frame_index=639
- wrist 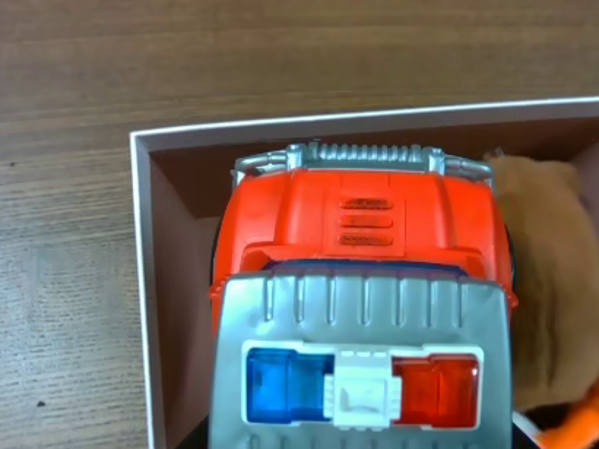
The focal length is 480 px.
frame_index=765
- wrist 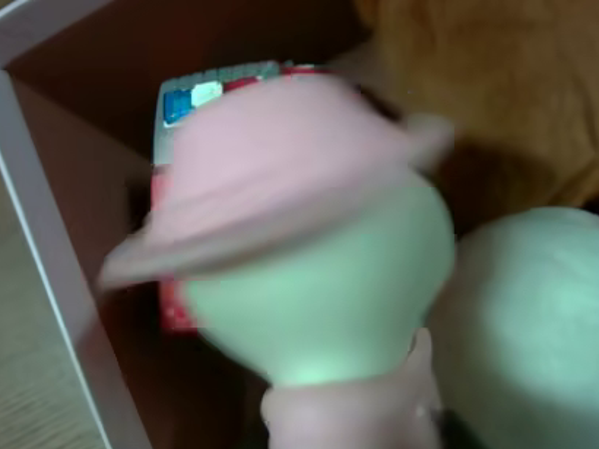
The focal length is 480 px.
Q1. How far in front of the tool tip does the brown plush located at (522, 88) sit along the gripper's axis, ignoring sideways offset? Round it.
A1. roughly 2 inches

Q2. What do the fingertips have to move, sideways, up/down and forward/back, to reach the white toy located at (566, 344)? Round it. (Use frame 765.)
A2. 2 inches to the right, 0 inches up, 1 inch forward

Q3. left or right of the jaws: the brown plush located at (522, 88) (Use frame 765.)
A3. right

